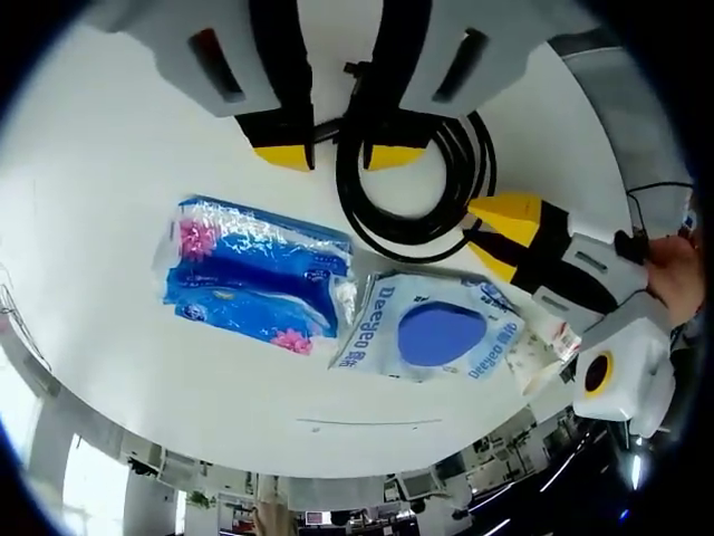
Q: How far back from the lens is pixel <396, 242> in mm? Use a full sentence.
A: Pixel <396, 242> is at a depth of 156 millimeters.
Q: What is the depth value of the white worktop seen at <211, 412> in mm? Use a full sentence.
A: In this image, the depth of the white worktop seen at <211, 412> is roughly 292 millimeters.
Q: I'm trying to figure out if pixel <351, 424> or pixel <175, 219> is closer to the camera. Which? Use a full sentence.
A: Of the two, pixel <351, 424> and pixel <175, 219>, the one nearest the camera is pixel <175, 219>.
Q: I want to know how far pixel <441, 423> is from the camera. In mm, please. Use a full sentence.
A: The depth of pixel <441, 423> is 405 millimeters.
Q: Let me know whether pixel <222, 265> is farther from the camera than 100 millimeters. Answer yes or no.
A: yes
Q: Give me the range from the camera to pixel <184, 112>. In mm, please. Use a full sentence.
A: The distance from the camera to pixel <184, 112> is 98 millimeters.
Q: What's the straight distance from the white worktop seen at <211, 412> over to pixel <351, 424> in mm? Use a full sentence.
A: The Euclidean distance from the white worktop seen at <211, 412> to pixel <351, 424> measures 234 millimeters.
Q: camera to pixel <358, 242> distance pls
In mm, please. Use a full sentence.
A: Looking through the camera, pixel <358, 242> is about 164 millimeters away.
